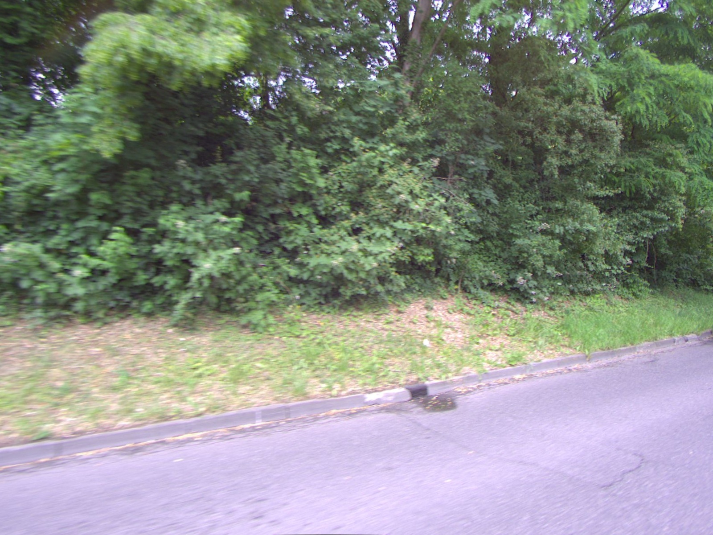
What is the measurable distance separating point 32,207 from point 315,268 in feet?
12.5

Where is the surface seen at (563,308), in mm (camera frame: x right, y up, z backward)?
(4681, -895, -10272)

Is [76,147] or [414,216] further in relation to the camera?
[414,216]

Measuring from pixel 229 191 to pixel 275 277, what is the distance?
5.07 feet

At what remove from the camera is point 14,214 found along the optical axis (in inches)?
190

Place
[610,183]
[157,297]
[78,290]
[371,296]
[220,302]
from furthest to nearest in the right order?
[610,183] > [371,296] > [220,302] > [157,297] > [78,290]

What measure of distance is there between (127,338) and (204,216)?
190cm

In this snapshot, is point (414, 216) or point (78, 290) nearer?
point (78, 290)

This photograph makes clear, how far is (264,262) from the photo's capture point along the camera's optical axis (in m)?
6.95

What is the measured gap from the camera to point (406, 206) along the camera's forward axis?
799 centimetres

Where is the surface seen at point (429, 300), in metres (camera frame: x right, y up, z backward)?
(1.43, -0.62, -8.77)

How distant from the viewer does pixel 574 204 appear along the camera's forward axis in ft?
35.2

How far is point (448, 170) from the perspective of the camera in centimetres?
936

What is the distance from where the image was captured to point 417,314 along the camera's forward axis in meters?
7.99

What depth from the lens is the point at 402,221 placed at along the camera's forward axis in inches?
319

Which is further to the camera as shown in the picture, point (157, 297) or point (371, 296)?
point (371, 296)

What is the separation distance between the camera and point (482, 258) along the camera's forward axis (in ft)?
34.3

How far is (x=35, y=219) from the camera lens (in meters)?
5.00

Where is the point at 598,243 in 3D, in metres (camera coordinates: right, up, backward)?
(5.67, 0.55, -10.67)

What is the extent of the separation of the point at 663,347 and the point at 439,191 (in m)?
5.72

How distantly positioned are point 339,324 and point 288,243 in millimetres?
1471

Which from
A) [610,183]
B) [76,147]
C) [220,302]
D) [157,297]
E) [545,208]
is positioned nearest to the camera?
[76,147]

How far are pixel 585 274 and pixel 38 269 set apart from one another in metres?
12.9
